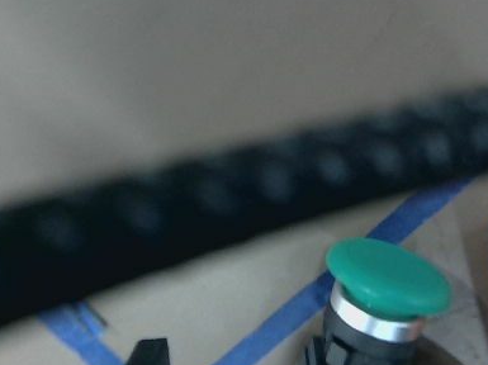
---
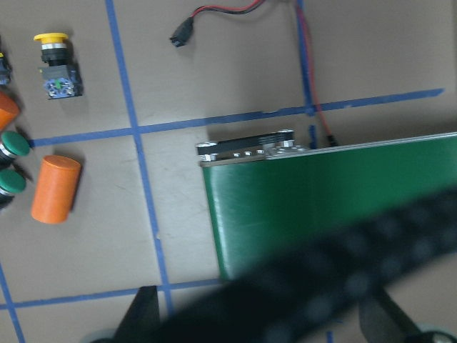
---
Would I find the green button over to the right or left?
left
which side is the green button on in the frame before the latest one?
right
